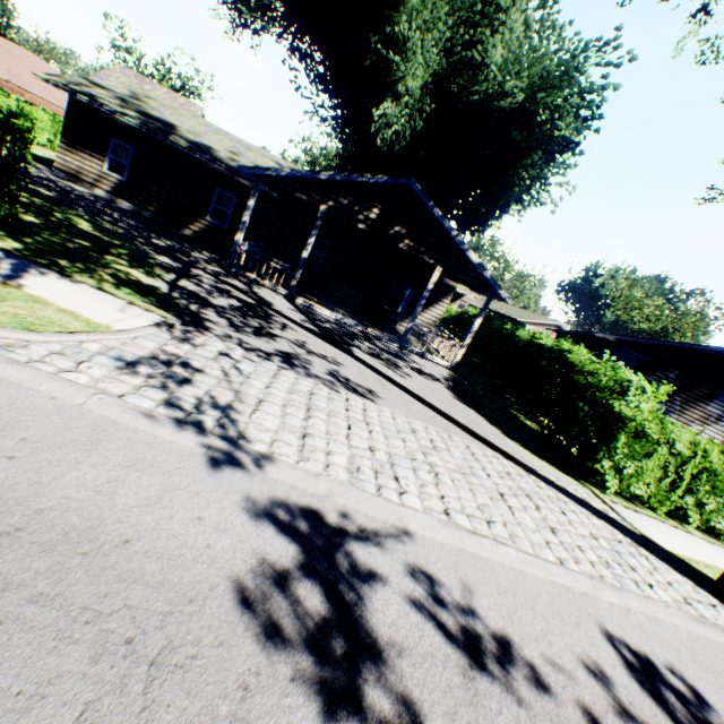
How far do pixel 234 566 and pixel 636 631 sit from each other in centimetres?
482

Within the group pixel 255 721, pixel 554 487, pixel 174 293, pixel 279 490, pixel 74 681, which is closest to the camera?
pixel 74 681

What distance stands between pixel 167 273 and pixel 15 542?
29.4 feet

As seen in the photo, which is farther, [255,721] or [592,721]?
[592,721]

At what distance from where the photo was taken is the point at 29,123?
22.5ft

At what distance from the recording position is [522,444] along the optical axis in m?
9.87

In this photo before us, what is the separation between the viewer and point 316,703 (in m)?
2.24

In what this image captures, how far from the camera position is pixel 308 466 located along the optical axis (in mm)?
4469

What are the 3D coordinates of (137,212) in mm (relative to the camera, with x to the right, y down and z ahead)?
(-10981, -7330, 17703)

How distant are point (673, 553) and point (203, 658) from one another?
8.73 metres

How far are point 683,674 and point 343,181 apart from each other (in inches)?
566

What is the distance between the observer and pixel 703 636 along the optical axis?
16.0 feet

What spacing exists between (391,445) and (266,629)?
3.70 metres

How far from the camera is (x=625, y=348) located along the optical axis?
803 inches

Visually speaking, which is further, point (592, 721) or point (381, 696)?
point (592, 721)

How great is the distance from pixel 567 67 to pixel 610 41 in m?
1.68

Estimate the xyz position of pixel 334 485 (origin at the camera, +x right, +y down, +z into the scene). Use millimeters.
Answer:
(-333, 1486, 4344)

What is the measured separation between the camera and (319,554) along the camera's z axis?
3.30 m

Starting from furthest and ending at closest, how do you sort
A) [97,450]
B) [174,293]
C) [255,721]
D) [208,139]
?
[208,139], [174,293], [97,450], [255,721]

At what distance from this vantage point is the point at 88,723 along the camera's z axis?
175 centimetres

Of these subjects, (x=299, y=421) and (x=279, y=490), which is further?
(x=299, y=421)

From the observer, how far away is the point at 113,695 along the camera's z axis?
1.88m

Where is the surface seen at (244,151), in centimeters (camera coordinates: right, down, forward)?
(-640, -1154, 1980)
